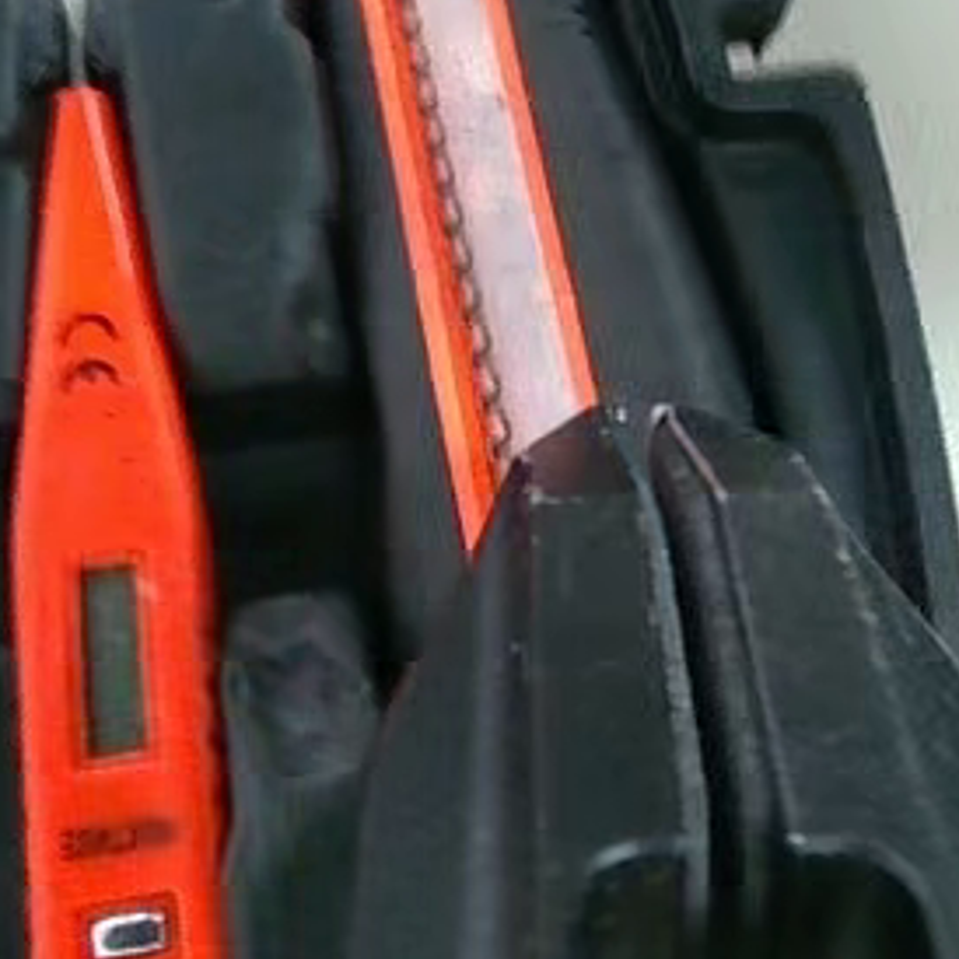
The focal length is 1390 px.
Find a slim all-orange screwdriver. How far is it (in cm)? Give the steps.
Location: (113, 701)
Endpoints: (16, 589), (212, 578)
Size in the image = √((212 − 16)² + (589 − 578)²) = 196 px
True size ≈ 1.7 cm
Depth = focal length × true size ÷ size in the image = 1390 × 1.7 ÷ 196 = 12.1 cm
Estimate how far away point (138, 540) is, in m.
0.12
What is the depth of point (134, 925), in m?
0.11
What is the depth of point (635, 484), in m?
0.08
